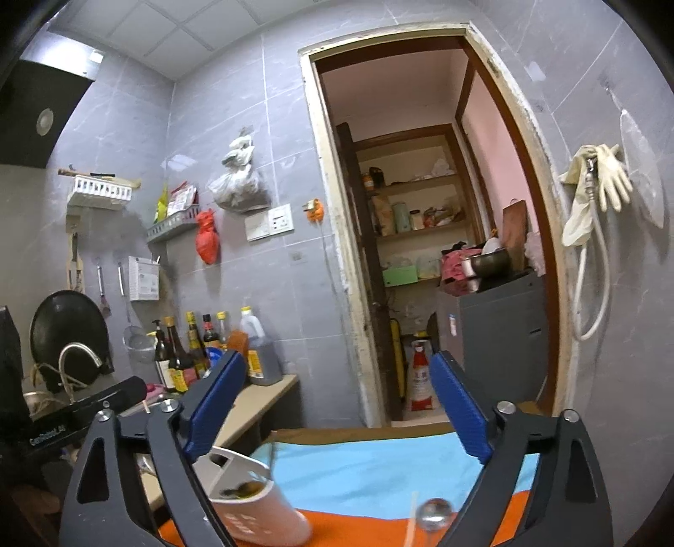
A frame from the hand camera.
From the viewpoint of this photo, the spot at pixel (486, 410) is 7 centimeters away.
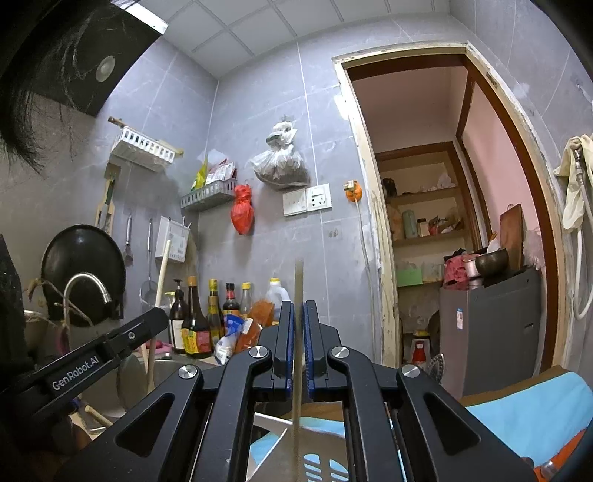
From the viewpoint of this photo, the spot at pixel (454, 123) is 141 centimeters away.
